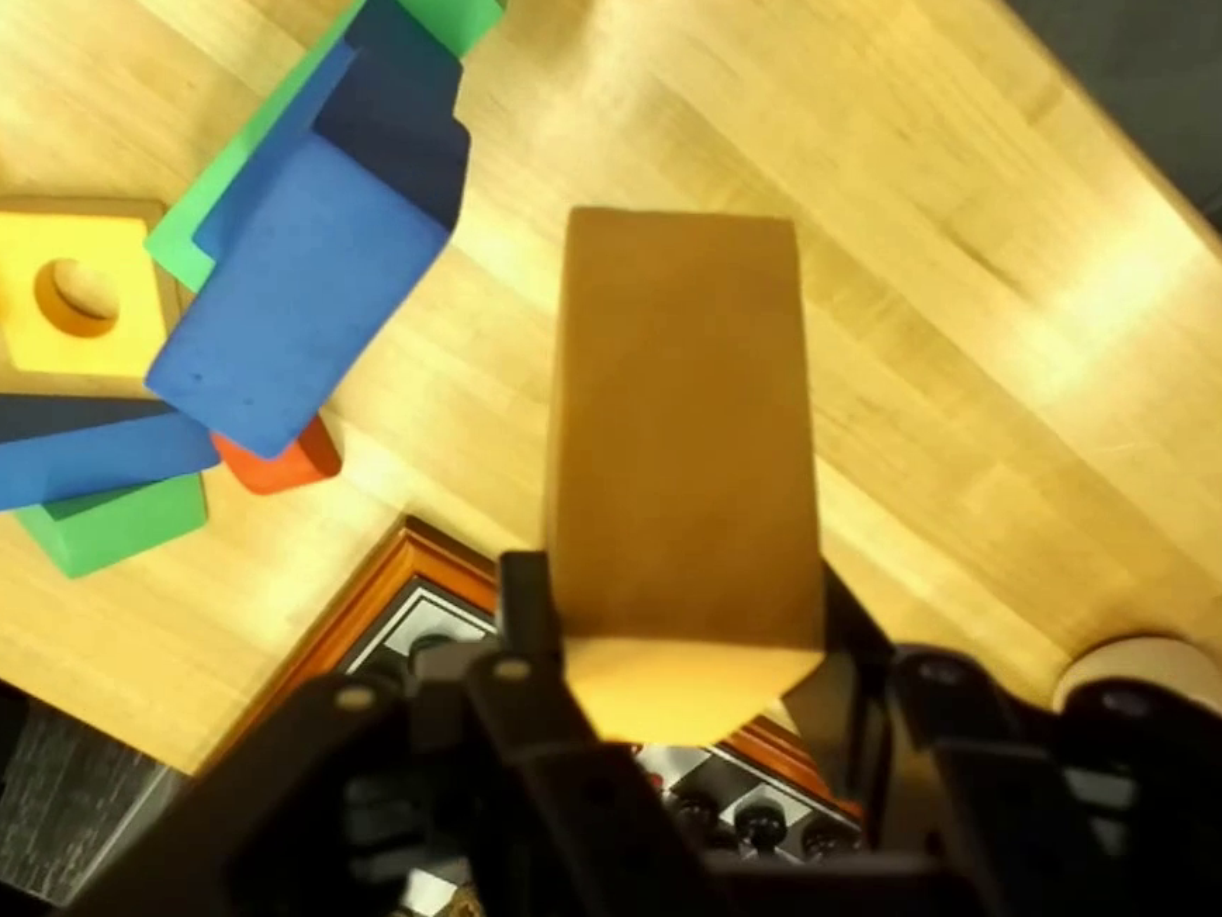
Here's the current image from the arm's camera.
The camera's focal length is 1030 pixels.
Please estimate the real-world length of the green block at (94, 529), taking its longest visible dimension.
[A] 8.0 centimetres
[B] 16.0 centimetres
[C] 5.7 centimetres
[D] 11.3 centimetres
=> [A]
